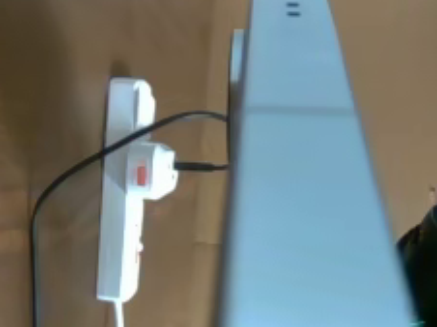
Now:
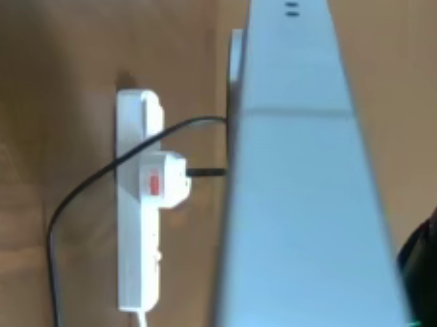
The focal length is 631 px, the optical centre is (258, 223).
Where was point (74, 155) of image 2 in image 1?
[63, 140]
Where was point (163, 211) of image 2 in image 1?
[147, 203]
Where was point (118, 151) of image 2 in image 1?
[108, 140]
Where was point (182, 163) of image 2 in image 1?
[171, 156]
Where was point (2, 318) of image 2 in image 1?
out of view
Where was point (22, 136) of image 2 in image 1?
[13, 117]
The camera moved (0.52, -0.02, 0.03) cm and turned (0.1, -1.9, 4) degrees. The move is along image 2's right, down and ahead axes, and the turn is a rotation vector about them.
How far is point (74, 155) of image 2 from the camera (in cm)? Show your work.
Match in image 1: (63, 140)
Lens distortion: small
Corrected for the turn = (63, 140) rotated by (-0.1, 1.9, -4) degrees = (81, 155)
Disparity in x = 81 - 74 = 7 px, too small to triangulate
Estimated depth ≈ 48.3 cm
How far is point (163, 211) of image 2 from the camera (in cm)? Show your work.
Match in image 1: (147, 203)
Lens distortion: small
Corrected for the turn = (147, 203) rotated by (-0.1, 1.9, -4) degrees = (167, 211)
Disparity in x = 167 - 163 = 4 px, too small to triangulate
Estimated depth ≈ 73.0 cm
